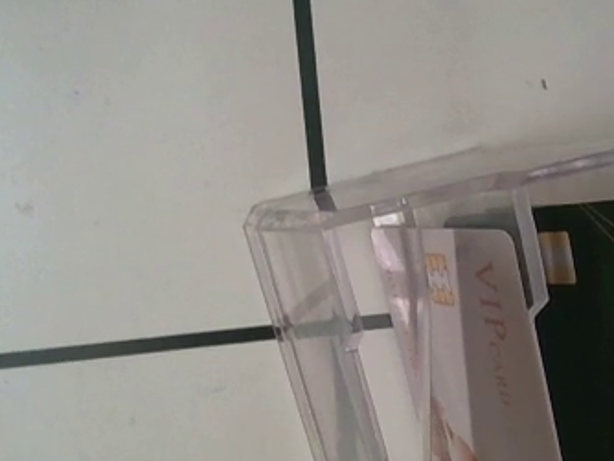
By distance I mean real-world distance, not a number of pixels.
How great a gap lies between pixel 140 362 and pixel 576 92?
0.417 feet

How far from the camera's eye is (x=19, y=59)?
0.175 m

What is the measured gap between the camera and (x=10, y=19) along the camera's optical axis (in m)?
0.174

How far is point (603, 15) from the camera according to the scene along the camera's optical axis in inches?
6.93

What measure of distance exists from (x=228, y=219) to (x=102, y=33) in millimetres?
49

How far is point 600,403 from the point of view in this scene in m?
0.165

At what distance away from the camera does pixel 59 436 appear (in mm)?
185

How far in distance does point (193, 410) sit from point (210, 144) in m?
0.066

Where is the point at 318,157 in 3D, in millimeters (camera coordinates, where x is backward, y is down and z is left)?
(-179, -17, -3)

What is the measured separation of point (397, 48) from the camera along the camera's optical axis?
176 millimetres

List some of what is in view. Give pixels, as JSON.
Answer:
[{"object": "clear box", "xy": [357, 327]}]

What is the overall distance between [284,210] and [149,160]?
33mm

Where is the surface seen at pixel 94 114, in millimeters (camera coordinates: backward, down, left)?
(-177, -26, 47)

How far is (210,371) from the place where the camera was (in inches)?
7.25

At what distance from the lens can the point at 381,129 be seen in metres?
0.178
